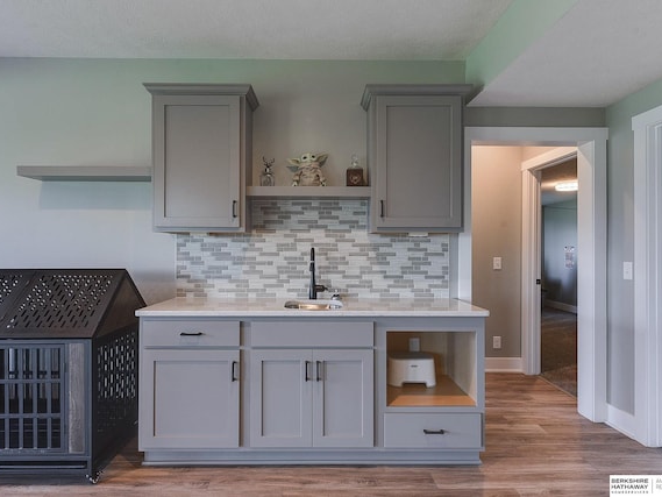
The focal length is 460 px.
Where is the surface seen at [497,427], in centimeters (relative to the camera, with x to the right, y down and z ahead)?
(109, 118, 302)

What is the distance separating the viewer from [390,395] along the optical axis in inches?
102

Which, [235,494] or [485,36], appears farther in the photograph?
[485,36]

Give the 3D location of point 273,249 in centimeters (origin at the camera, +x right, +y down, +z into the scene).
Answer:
(-38, 1, 305)

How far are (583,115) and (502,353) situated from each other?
2.29 m

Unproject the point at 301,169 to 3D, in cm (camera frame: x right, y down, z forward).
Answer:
(-19, -51, 293)

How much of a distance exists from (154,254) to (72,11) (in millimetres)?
1469

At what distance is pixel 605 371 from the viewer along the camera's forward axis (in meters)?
3.10

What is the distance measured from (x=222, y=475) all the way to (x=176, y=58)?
2.59 m

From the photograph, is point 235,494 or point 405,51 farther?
point 405,51

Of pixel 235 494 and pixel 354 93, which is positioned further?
pixel 354 93

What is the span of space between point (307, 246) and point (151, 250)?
1.04 metres

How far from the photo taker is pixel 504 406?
344 centimetres

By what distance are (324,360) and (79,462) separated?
1347 mm

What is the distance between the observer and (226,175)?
269 cm

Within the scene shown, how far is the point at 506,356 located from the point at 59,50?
14.5ft

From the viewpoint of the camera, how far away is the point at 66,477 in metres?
2.31

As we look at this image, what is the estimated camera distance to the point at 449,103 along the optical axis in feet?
8.98

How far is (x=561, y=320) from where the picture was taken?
8320 millimetres

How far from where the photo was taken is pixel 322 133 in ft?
10.1

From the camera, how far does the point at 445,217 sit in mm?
2750
